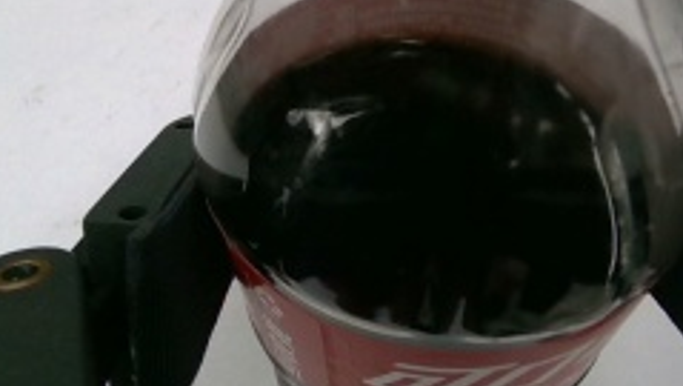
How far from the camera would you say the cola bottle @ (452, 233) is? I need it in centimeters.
6.7 cm
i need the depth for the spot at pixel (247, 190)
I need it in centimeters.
7.5 cm
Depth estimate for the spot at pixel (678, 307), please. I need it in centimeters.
9.1 cm
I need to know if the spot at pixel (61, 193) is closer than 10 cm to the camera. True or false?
false
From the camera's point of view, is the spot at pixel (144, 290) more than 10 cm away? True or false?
false
